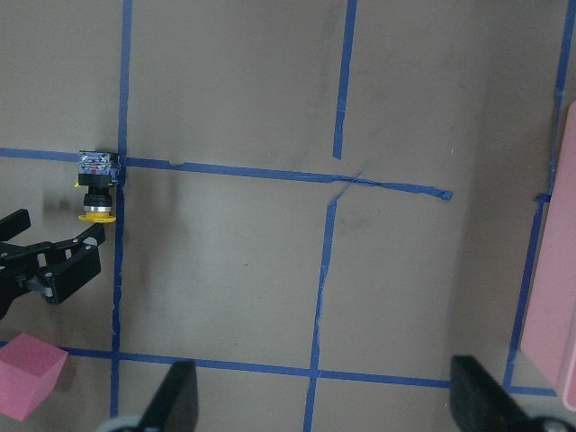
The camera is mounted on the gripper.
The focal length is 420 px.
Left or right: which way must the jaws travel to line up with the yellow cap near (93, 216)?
Left
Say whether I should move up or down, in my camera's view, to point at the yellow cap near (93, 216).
Up
